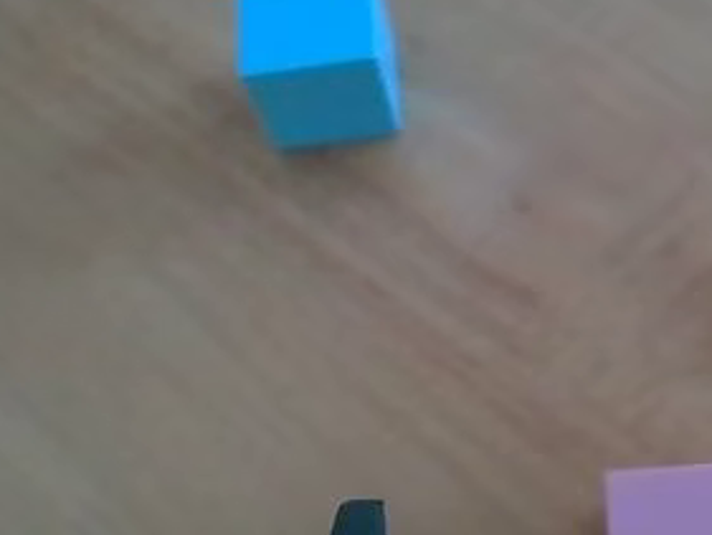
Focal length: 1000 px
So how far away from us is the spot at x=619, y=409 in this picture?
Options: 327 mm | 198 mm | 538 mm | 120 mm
198 mm
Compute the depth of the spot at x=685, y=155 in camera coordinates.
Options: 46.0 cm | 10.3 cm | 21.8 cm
21.8 cm
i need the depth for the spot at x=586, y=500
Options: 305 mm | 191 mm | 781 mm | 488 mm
191 mm
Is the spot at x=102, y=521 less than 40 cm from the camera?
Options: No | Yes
Yes
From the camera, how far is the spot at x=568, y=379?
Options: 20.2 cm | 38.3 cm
20.2 cm
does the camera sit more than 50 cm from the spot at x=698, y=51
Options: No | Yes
No
